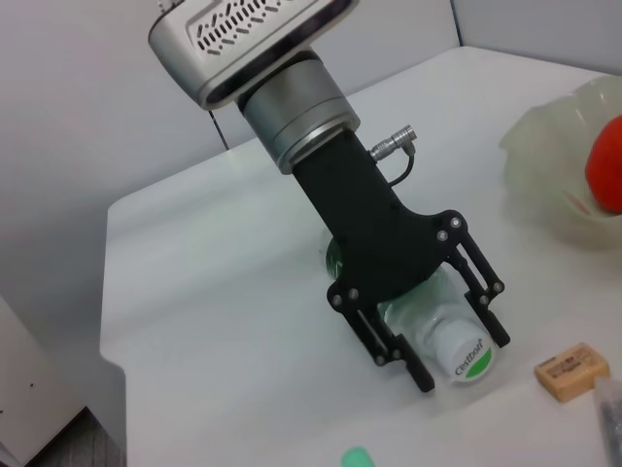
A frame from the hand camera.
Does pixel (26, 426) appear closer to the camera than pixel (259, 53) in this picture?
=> no
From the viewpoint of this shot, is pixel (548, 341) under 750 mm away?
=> yes
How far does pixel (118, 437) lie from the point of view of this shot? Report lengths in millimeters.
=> 1036 mm or so.
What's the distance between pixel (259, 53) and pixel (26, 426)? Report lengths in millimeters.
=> Around 1641 mm.
